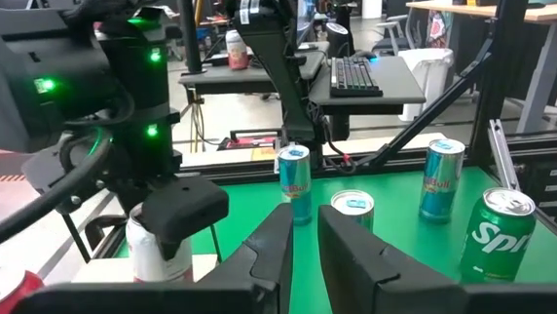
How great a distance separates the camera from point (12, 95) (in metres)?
0.164

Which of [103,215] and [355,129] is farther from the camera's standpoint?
[355,129]

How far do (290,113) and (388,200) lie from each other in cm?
24.7

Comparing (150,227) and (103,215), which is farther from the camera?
(103,215)

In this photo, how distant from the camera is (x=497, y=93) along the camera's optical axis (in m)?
0.608

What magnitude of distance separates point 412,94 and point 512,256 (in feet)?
2.170

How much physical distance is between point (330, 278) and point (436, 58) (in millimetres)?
3248

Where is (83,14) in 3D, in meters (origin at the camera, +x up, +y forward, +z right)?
(0.087, 0.192, -0.120)

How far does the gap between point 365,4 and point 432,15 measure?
120.7 cm

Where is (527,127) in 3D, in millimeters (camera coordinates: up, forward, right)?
(209, 2209, 1749)

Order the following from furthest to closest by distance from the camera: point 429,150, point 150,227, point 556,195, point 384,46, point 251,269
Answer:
point 384,46 > point 556,195 > point 429,150 > point 150,227 > point 251,269

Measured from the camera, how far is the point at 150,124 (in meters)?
0.252

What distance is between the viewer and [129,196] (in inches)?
12.49

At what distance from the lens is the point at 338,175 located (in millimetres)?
690

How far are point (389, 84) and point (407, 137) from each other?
0.453 m

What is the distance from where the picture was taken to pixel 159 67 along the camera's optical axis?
9.55 inches

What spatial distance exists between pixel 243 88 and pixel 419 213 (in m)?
0.663

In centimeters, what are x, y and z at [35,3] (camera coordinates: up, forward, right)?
(10.6, 21.7, -16.8)

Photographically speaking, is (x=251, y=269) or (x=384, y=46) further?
(x=384, y=46)

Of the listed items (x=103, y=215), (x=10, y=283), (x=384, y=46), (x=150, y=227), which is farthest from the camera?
(x=384, y=46)

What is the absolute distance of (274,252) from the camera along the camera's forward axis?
6.9 centimetres

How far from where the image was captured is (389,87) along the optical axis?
3.352 ft

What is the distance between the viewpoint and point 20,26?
0.169 m
